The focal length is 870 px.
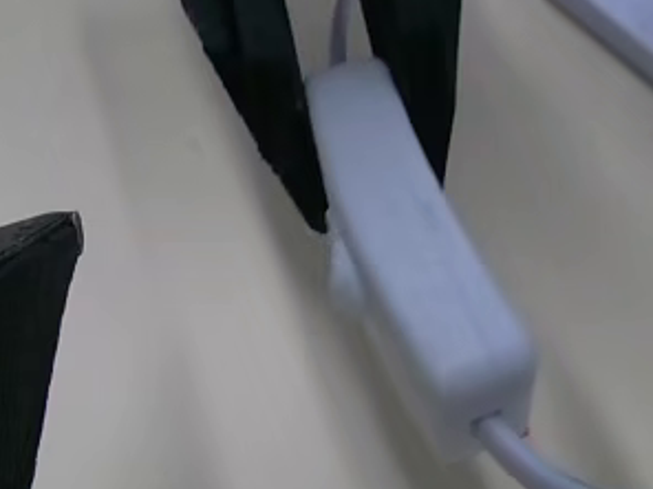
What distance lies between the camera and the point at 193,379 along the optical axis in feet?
0.598

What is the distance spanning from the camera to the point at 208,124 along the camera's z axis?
0.210 metres

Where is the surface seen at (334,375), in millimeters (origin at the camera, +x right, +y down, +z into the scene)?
(1, 27, 187)

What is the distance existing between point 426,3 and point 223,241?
0.085 meters

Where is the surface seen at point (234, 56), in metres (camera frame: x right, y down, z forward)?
(-0.014, -0.029, 0.130)

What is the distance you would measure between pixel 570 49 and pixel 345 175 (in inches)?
5.61

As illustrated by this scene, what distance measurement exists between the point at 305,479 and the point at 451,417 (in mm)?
79

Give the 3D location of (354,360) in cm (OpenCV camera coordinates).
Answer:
(0.6, 2.4, 18.9)

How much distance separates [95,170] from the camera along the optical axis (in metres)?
0.201

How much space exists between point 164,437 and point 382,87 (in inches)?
3.55

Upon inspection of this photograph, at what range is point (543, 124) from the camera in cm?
22.3

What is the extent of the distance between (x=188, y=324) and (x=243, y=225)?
27 mm

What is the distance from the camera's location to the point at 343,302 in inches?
4.73

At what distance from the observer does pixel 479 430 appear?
0.351 feet

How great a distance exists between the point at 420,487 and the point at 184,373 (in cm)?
5.3

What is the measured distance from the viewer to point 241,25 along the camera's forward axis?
5.10 inches

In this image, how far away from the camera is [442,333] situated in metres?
0.103

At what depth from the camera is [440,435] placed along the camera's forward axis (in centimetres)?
10.9
